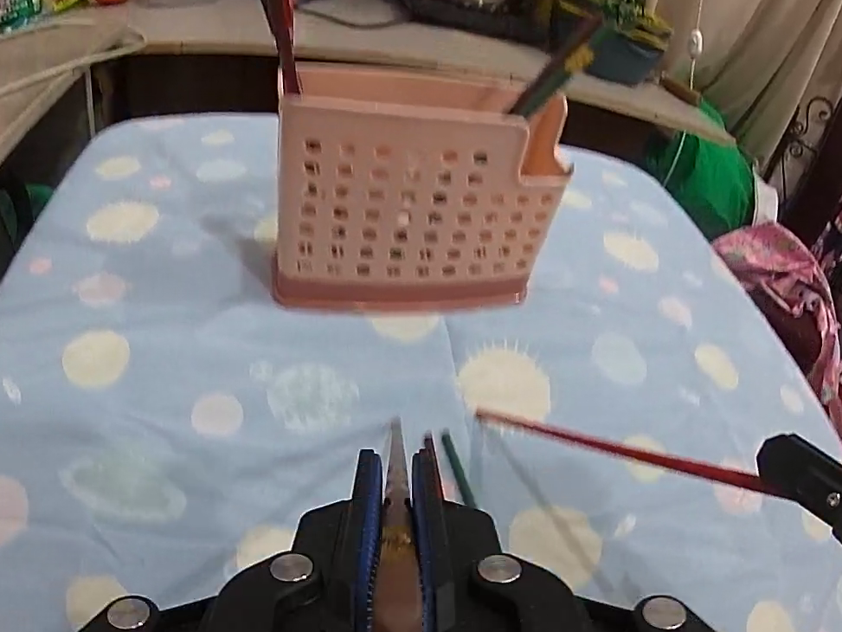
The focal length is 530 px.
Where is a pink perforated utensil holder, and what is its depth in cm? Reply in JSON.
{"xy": [416, 195], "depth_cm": 29.9}
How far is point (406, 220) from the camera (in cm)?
31.4
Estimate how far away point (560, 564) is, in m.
0.251
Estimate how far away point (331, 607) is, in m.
0.073
